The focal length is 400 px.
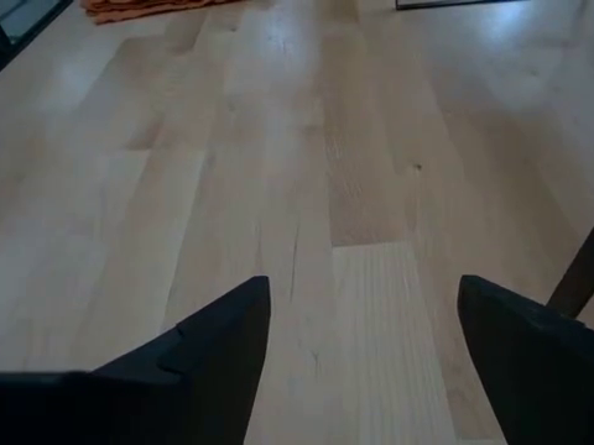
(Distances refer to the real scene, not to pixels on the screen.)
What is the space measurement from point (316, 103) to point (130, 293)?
7.76 inches

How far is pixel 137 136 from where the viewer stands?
1.053 ft

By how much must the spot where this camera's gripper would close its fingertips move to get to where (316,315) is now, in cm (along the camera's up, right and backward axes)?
(-2.6, -0.9, -8.7)

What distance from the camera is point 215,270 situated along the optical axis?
222 mm

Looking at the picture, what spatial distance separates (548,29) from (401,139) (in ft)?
0.72

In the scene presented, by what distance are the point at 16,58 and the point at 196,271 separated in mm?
395

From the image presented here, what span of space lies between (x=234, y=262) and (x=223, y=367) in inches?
6.01

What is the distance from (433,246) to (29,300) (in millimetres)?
220

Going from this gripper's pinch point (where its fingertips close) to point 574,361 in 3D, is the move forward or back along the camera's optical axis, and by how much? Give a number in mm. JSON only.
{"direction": "back", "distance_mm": 48}

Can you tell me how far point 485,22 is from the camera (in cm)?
38.0

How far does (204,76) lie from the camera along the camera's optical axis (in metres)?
0.38

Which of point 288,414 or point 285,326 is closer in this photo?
point 288,414

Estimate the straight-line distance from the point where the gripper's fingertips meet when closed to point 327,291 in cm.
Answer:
9.6

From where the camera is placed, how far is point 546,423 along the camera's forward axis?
0.07 meters

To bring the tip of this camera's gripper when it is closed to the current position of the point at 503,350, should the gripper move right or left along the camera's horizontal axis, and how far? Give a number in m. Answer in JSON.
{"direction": "right", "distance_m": 0.024}

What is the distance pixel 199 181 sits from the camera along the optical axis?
274 millimetres

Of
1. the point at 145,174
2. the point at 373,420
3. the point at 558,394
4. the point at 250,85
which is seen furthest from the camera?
the point at 250,85

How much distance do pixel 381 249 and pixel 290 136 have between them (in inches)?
4.79

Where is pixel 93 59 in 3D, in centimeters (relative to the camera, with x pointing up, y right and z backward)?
(16.8, -20.9, -42.9)

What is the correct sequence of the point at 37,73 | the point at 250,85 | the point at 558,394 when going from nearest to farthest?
the point at 558,394, the point at 250,85, the point at 37,73

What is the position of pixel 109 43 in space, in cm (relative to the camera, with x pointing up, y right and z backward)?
(19.6, -20.5, -45.4)

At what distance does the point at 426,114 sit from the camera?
29.2 cm

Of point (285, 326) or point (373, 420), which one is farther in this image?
point (285, 326)

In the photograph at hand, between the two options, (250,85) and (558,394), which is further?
(250,85)

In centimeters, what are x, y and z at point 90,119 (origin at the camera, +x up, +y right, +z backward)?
(8.6, -17.1, -34.7)

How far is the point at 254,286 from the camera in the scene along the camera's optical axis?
0.10 m

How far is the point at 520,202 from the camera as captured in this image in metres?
0.22
